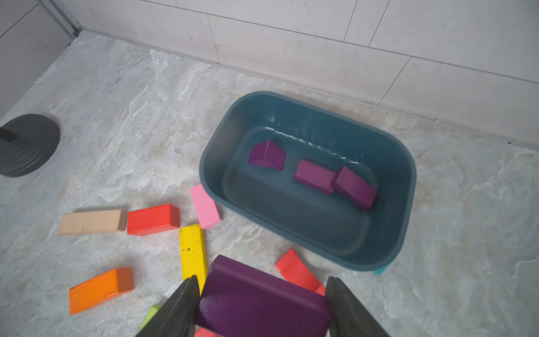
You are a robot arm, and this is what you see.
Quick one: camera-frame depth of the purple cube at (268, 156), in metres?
I'd say 0.283 metres.
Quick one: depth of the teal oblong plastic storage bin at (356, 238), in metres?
I'd say 0.259 metres.
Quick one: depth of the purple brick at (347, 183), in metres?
I'd say 0.264 metres.
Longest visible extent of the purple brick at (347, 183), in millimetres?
Around 62 millimetres, longest side.
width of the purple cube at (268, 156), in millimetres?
Roughly 37 millimetres.
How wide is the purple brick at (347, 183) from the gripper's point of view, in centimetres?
3.2 centimetres or so.
